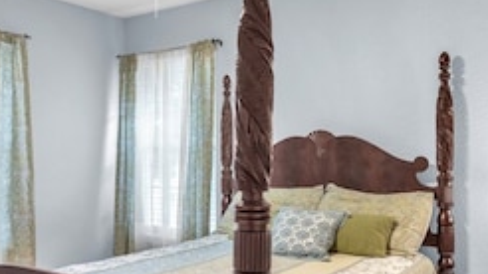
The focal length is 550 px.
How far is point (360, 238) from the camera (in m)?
3.064
